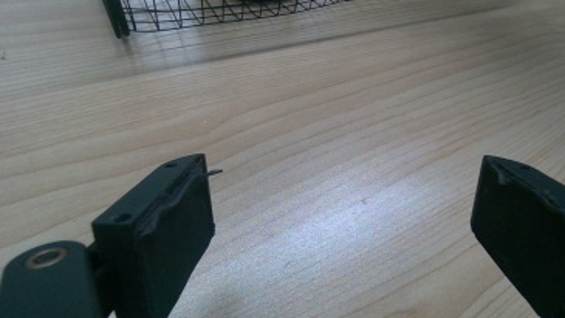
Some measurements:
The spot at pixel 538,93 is 0 millimeters above the table.
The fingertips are 50 millimeters off the table.
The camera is 140 millimeters above the table.
